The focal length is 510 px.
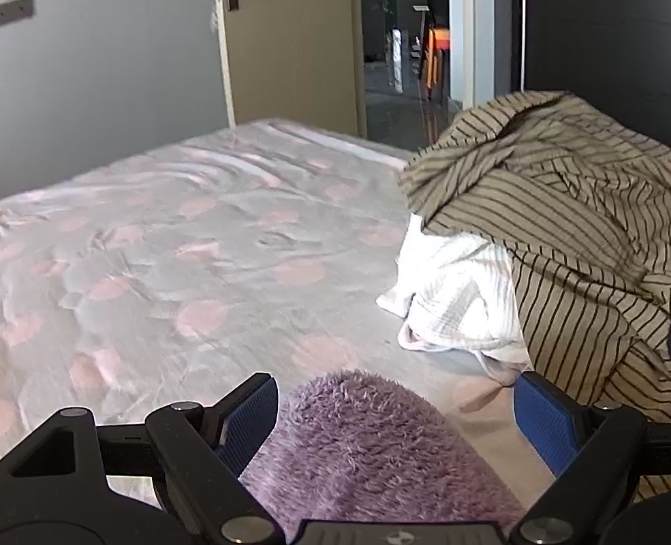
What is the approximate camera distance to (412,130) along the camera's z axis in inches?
130.43

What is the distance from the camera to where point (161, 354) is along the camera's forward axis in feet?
1.845

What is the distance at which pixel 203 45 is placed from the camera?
1933 mm

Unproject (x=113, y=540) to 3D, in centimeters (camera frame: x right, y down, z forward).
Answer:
(-3.1, 3.6, 5.7)

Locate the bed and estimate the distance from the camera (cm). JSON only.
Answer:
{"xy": [124, 270], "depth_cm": 73.9}

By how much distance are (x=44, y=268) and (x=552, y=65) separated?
173.6 centimetres

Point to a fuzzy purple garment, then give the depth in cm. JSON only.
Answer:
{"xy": [376, 454], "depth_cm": 20.2}

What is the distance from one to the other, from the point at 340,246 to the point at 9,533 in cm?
69.7

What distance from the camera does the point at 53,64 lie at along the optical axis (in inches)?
64.03

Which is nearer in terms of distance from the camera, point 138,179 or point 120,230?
point 120,230

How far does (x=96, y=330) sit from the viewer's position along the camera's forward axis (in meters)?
0.608

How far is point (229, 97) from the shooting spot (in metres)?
2.010

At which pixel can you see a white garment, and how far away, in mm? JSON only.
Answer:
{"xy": [458, 293], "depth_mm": 479}

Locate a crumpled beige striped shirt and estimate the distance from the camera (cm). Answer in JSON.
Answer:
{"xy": [587, 229], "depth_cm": 42.8}

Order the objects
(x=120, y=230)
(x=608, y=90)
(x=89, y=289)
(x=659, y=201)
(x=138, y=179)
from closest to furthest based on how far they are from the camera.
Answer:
(x=659, y=201), (x=89, y=289), (x=120, y=230), (x=138, y=179), (x=608, y=90)

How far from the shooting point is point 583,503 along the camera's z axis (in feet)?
0.205

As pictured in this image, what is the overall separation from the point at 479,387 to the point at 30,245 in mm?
848

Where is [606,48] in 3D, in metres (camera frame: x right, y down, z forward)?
(0.909, -0.775, 1.425)

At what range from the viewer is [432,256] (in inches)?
20.73

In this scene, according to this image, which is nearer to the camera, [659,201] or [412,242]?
[659,201]

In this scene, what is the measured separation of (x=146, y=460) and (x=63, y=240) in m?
0.913
